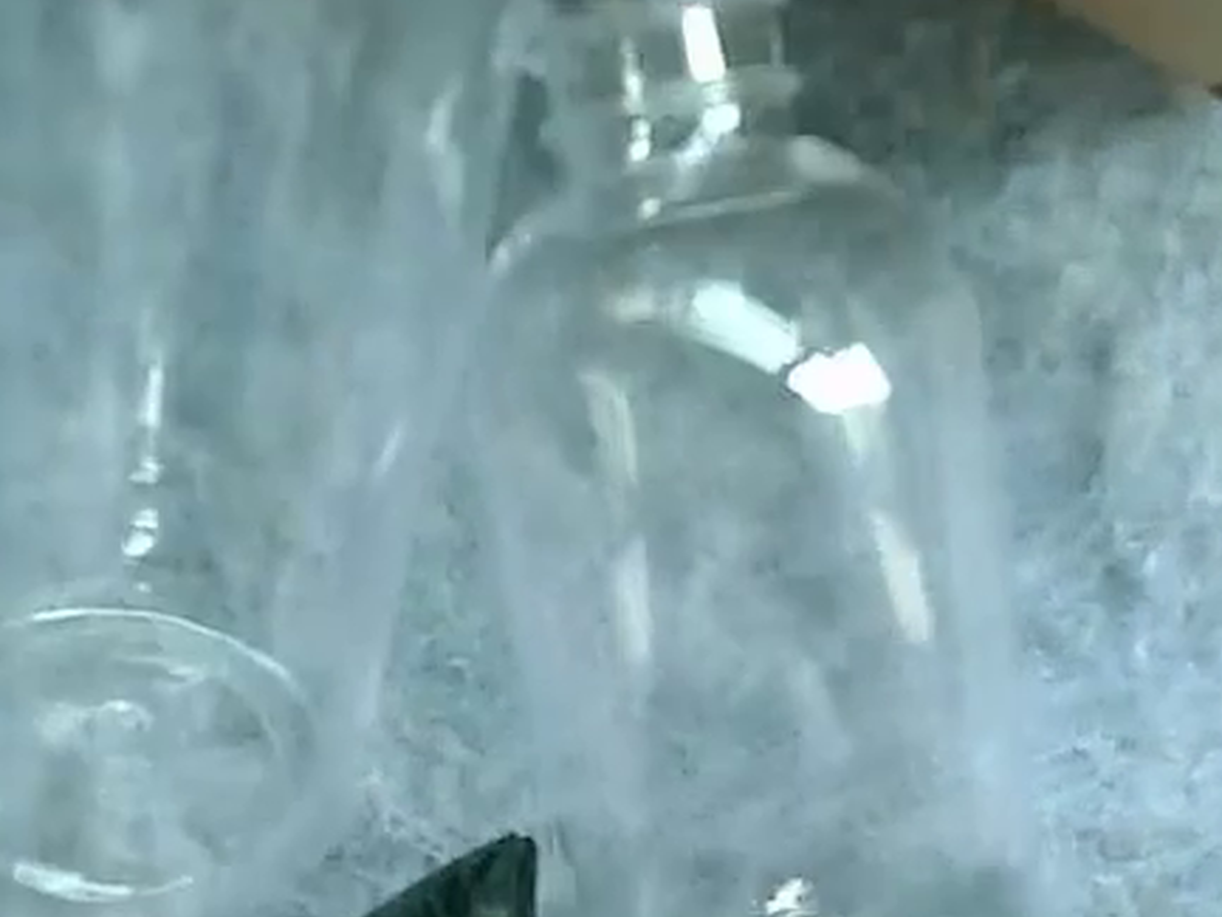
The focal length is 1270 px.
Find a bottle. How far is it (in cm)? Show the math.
Position in the image: (729, 387)
Endpoints: (522, 670), (1007, 613)
Size in the image = √((1007 − 522)² + (670 − 613)²) = 488 px
True size ≈ 4.9 cm
Distance from the camera = focal length × true size / size in the image = 1270 × 4.9 / 488 = 12.8 cm
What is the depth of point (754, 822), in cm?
13.5
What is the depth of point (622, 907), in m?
0.138
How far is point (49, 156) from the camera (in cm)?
11.5
